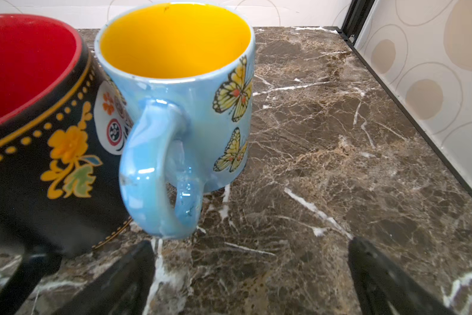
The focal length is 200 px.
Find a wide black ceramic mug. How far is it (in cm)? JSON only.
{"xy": [44, 143], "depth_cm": 8.4}
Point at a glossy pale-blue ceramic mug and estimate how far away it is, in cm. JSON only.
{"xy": [195, 106], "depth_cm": 8.3}
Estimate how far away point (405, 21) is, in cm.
32.8
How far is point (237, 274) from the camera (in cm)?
14.3
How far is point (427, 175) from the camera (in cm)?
20.2
